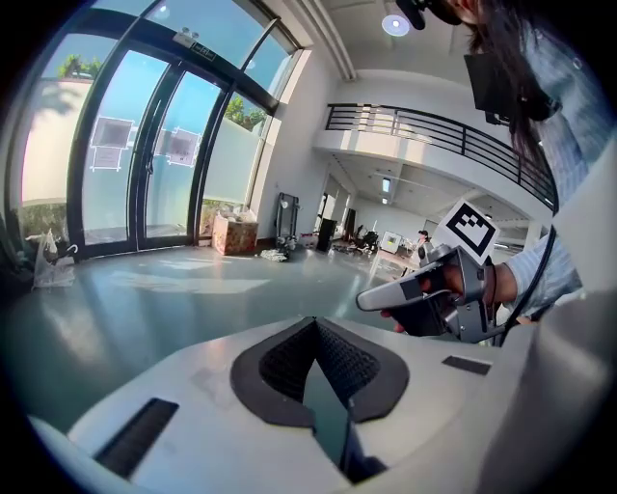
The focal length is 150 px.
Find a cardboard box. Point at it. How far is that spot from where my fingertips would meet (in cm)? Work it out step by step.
Where the fingertips would meet: pixel (322, 312), depth ≈ 11.0 cm
Cardboard box: pixel (234, 233), depth ≈ 197.7 cm
Forward = object depth − fingertip depth = 197.7 − 11.0 = 186.7 cm
Right of the fingertips ≈ -113.6 cm
Down from the fingertips ≈ -22.2 cm
Total distance = √(forward² + right² + down²) = √(186.7² + (-113.6)² + (-22.2)²) = 219.7 cm
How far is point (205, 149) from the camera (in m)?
1.514
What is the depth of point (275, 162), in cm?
238.4
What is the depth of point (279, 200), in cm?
278.0
